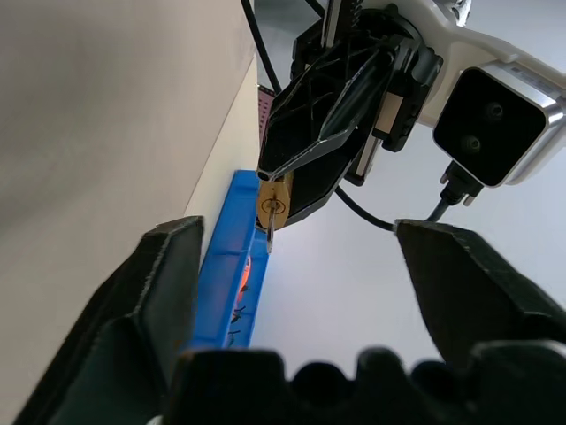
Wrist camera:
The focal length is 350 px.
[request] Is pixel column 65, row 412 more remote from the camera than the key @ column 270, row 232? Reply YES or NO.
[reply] NO
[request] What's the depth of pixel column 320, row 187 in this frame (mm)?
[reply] About 139 mm
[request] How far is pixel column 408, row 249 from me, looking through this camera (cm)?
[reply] About 10 cm
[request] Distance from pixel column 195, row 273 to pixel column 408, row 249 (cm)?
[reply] About 6 cm
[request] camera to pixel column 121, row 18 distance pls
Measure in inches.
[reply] About 9 in
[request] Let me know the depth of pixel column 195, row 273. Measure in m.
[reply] About 0.09 m
